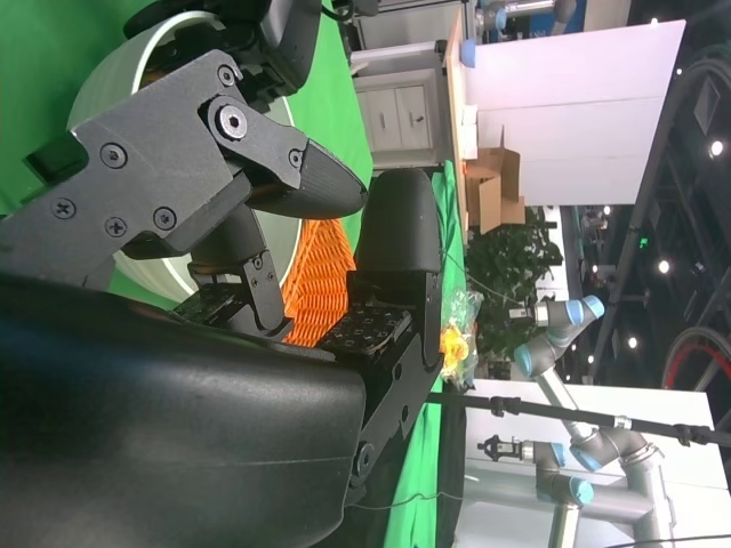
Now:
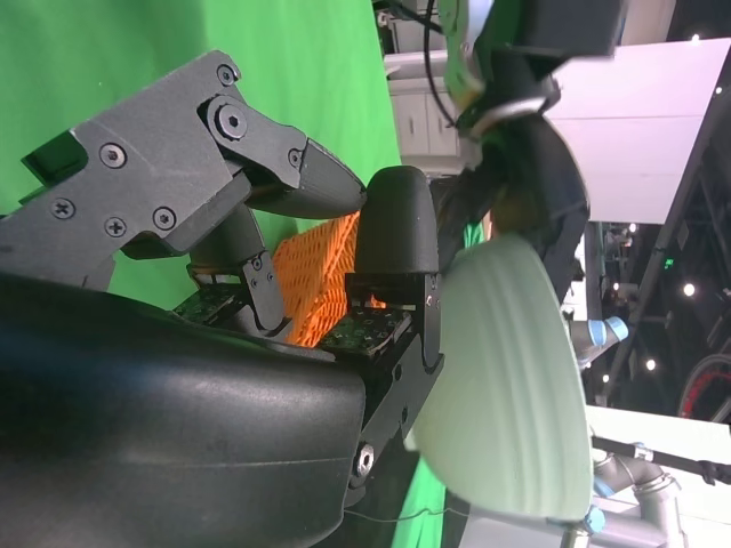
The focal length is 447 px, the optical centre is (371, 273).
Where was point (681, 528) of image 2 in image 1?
[666, 494]
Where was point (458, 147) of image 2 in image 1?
[430, 140]
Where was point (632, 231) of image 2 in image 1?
[606, 213]
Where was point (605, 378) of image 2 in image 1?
[591, 359]
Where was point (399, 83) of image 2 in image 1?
[368, 80]
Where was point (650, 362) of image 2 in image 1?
[632, 340]
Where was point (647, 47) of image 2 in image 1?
[608, 31]
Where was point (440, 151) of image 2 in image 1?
[412, 144]
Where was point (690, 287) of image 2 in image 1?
[665, 264]
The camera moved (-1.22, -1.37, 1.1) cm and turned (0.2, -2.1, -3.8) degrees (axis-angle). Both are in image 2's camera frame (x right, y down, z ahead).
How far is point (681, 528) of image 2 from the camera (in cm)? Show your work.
Same point in image 1: (666, 494)
Lens distortion: small
Corrected for the turn = (666, 494) rotated by (-0.2, 2.1, 3.8) degrees = (675, 522)
Shift in x = 675 - 681 = -6 px, too small to triangulate
Depth: about 148.2 cm
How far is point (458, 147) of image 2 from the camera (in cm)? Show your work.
Same point in image 1: (430, 140)
Lens distortion: small
Corrected for the turn = (430, 140) rotated by (-0.2, 2.1, 3.8) degrees = (455, 146)
Shift in x = 455 - 458 = -3 px, too small to triangulate
Depth: about 244.4 cm
